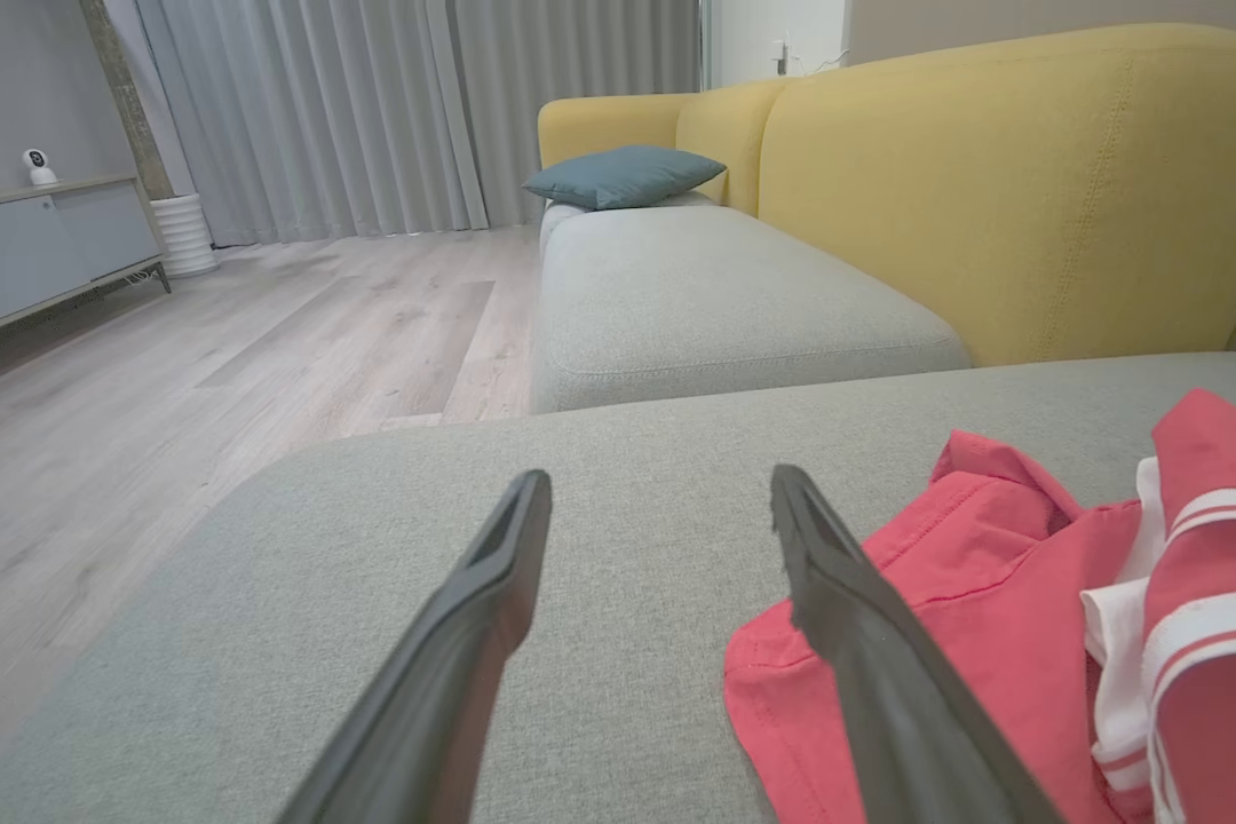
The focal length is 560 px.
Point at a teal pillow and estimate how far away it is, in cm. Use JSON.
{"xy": [619, 179], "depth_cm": 162.4}
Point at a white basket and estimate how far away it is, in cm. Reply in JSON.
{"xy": [177, 210], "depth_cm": 257.8}
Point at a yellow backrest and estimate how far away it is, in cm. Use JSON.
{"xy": [1042, 175], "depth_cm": 62.6}
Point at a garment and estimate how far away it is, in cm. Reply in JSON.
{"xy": [1154, 644], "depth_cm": 18.1}
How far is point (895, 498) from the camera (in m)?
0.33
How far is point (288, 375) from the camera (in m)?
1.54
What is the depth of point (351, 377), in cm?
152.5
